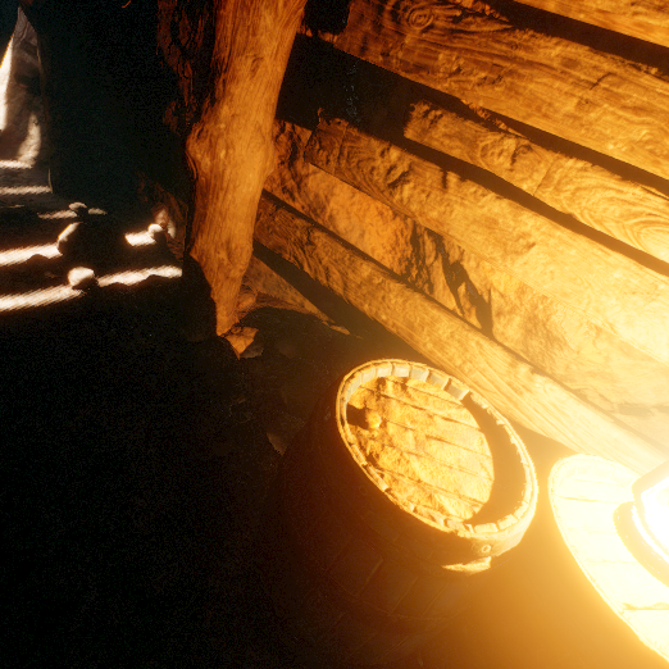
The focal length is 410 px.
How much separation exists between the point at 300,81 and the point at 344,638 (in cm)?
257

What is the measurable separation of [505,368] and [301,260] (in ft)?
3.79

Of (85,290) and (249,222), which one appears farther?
(85,290)

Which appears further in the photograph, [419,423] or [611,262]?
[611,262]

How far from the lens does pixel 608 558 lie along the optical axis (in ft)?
3.44

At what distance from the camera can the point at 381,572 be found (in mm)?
984

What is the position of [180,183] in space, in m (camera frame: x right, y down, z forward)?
(-1.24, -1.21, 3.23)

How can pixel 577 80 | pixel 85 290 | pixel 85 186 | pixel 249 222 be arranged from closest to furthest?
pixel 577 80 → pixel 249 222 → pixel 85 290 → pixel 85 186

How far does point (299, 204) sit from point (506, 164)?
1521 millimetres

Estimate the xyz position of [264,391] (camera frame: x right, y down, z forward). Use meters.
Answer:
(-0.43, 0.34, 2.47)

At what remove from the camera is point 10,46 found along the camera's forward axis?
3.45m

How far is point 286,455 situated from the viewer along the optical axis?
1295 millimetres

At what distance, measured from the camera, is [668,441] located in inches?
82.2

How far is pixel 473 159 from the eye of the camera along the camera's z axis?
5.26 ft

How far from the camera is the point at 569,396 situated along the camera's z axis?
1655 mm

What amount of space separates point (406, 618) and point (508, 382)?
41.1 inches

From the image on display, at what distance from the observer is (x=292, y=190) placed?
108 inches

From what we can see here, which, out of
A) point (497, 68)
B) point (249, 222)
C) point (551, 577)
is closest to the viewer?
point (551, 577)

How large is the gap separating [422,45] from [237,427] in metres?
1.92

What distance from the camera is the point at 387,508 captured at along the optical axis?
0.92m

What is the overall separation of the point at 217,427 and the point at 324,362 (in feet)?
3.00

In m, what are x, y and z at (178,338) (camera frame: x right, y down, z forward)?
(-0.98, 0.03, 2.54)

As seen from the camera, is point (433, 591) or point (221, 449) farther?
point (221, 449)
